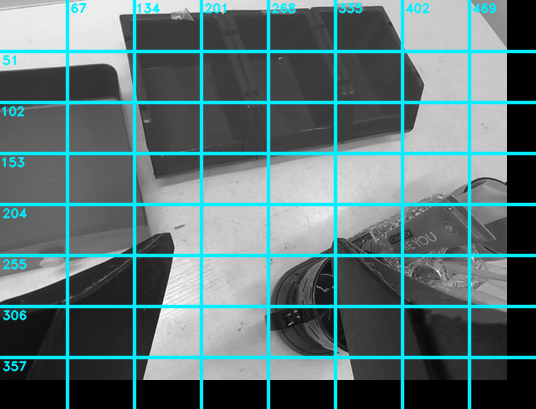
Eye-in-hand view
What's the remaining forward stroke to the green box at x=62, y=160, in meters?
Around 0.190 metres forward.
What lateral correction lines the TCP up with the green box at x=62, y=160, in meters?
0.224 metres left to line up with the green box at x=62, y=160.
